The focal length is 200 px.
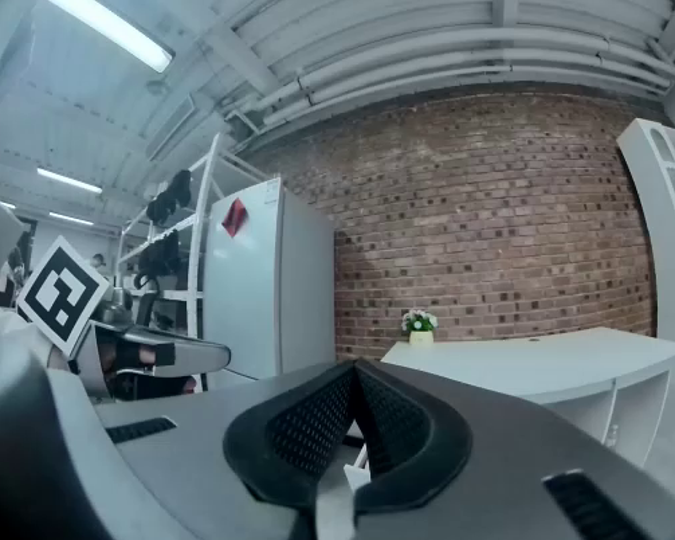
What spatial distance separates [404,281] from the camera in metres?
1.128

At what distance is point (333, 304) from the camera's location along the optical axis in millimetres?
1238

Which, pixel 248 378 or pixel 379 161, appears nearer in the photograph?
pixel 248 378

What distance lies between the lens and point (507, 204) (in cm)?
87.8

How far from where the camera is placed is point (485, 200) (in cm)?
94.1

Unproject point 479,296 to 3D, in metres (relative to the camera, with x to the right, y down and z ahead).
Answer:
(0.759, 0.152, 0.931)

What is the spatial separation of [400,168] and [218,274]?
1.226 metres

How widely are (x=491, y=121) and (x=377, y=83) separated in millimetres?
848

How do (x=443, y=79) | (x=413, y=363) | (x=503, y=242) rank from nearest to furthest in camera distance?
1. (x=413, y=363)
2. (x=503, y=242)
3. (x=443, y=79)

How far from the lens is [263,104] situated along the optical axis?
4.249ft

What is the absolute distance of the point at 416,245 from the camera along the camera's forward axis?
3.642 ft

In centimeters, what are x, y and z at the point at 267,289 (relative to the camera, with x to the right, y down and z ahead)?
(-27.2, 7.7, 78.2)

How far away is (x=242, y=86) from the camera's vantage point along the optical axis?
4.254 feet

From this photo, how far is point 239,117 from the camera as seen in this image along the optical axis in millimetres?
1461

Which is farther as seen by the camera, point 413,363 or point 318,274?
point 318,274

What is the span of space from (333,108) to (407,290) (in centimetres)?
154.4

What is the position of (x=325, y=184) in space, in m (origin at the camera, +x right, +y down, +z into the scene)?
(-0.098, -0.628, 1.430)

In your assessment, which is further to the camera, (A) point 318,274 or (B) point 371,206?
(B) point 371,206

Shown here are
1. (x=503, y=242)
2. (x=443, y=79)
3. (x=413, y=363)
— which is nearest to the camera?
(x=413, y=363)

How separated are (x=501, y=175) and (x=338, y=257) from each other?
1149 millimetres

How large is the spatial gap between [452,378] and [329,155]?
1595 millimetres

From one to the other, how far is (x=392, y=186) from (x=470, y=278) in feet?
2.431

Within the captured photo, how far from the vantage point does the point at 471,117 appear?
97.8 centimetres
